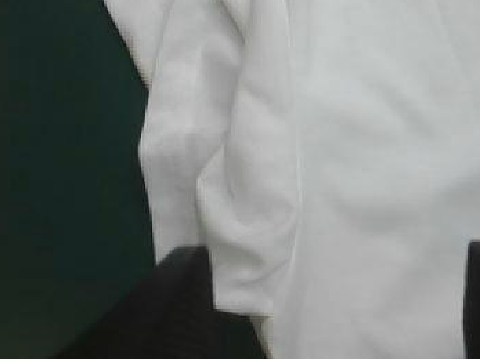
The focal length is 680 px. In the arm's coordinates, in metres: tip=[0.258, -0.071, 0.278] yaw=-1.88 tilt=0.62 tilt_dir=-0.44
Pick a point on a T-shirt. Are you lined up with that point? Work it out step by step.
T-shirt: pixel (453, 24)
Where the gripper would land if lowered straight down: (303, 289)
Gap right in the picture ~ 0.079 m
Gap up in the picture ~ 0.129 m
Picture right, in the arm's axes = (cos(yaw), sin(yaw)) = (cos(-1.88), sin(-1.88)) = (-0.304, -0.953)
Picture up, in the arm's axes = (-sin(yaw), cos(yaw)) = (0.953, -0.304)
Move = gap right * picture right + gap up * picture up = 0.079 * (-0.304, -0.953) + 0.129 * (0.953, -0.304) = (0.099, -0.115) m
Goal = tip + move = (0.258, -0.071) + (0.099, -0.115) = (0.357, -0.186) m
Distance to move = sqrt(0.099**2 + (-0.115)**2) = 0.152 m
Lined up (within 0.02 m)? 0.152 >= 0.02, so no
